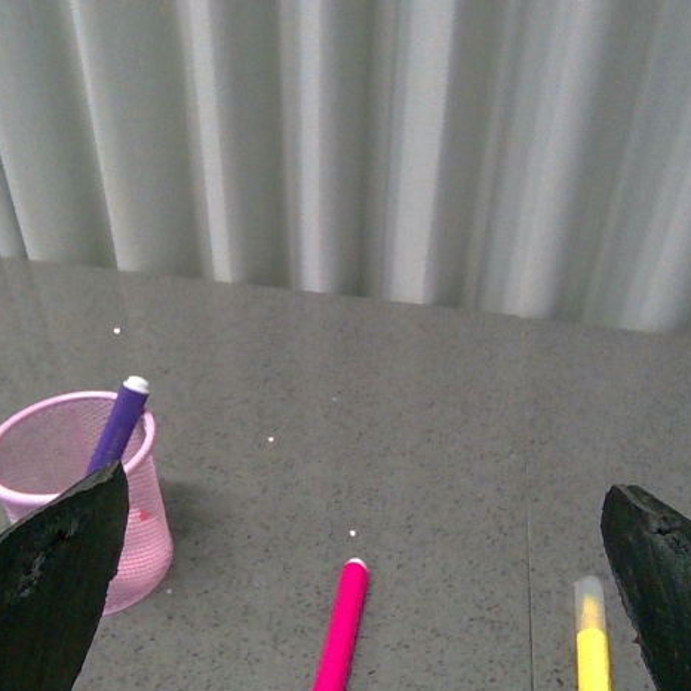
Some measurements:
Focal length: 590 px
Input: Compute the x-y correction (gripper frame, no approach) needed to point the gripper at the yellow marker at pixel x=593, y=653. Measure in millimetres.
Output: Go 132 mm to the right and 208 mm down.
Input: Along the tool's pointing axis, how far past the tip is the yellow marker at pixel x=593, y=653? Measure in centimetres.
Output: Around 10.9 cm to go.
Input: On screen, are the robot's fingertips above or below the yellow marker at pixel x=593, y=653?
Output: The robot's fingertips appear above the yellow marker at pixel x=593, y=653 in the camera image.
